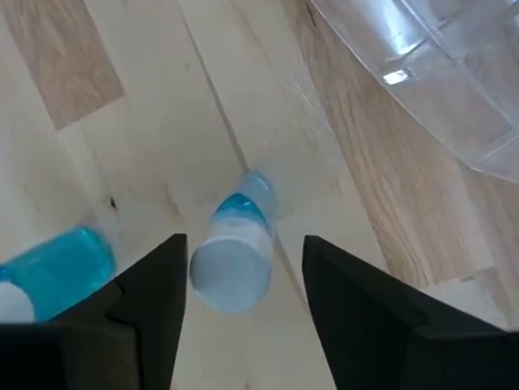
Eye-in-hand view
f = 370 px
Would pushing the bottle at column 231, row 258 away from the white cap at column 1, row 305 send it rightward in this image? yes
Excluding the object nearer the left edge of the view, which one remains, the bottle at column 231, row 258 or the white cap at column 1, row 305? the bottle
